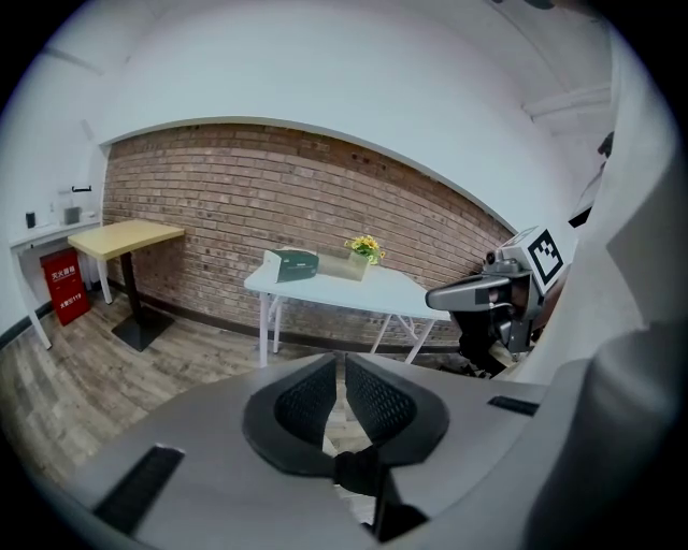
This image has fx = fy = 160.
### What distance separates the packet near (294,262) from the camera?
478 mm.

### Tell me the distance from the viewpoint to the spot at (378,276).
841 mm.

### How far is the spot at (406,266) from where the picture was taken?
1139 mm.

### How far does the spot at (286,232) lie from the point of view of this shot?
951 mm.

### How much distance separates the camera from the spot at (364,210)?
971 mm.

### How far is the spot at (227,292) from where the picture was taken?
1020 mm.

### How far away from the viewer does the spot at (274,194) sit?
867 mm.

